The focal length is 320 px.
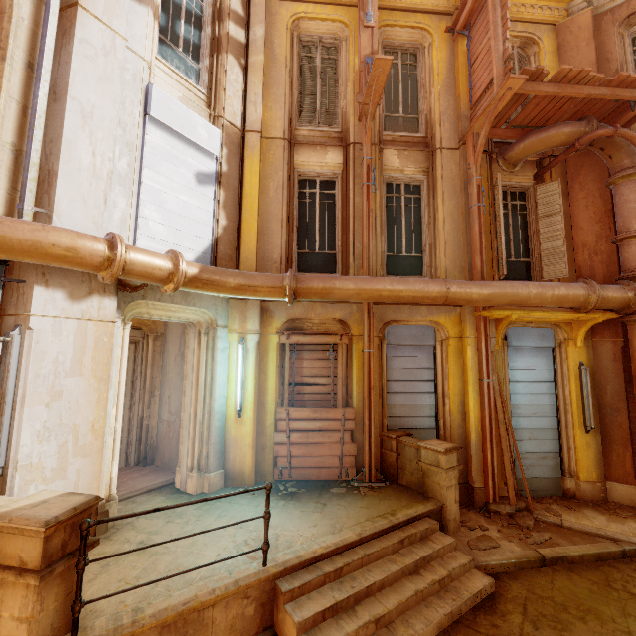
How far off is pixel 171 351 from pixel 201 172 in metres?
4.15

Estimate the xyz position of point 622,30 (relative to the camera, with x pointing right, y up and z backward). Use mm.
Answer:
(7797, 7365, -8141)

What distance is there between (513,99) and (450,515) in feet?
28.4

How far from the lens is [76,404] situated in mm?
4402

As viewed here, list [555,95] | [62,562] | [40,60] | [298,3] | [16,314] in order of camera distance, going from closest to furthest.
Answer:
[62,562], [16,314], [40,60], [555,95], [298,3]

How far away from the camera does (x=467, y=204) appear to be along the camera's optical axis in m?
7.72

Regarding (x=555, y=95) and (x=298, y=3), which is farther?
(x=298, y=3)

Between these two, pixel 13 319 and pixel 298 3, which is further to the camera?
pixel 298 3

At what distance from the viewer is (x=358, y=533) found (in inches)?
188

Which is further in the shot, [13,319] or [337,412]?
[337,412]

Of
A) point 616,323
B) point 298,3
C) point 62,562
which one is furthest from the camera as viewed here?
point 298,3

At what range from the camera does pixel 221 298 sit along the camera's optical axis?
6750 millimetres

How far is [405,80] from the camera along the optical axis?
28.6 feet

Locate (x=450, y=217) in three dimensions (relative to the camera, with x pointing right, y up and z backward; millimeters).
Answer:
(3276, 2490, -7852)

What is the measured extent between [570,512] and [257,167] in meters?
10.1

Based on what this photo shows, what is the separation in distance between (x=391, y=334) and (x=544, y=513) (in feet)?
15.4

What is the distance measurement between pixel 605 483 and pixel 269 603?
787cm

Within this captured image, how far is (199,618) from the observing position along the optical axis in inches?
135

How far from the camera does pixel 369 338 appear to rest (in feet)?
23.6

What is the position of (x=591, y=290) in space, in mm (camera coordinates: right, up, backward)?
(5663, 565, -6578)

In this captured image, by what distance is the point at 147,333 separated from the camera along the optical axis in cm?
791

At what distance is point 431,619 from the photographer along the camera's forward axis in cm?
390

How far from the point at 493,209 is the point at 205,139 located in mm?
7101
